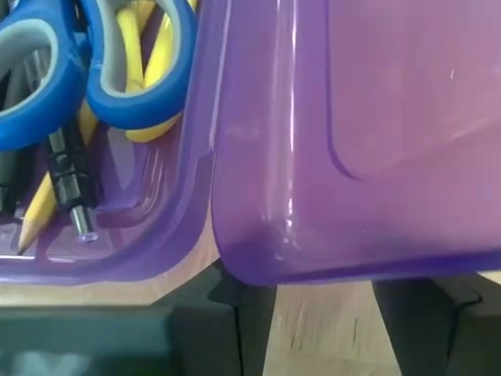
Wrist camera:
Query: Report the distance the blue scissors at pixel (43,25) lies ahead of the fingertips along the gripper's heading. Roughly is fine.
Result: 4 cm.
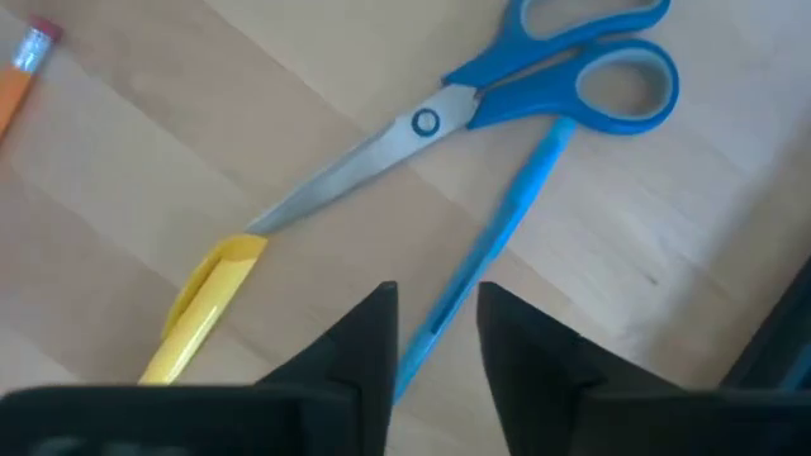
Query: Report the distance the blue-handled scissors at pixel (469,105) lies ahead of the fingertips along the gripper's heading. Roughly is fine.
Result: 8 cm.
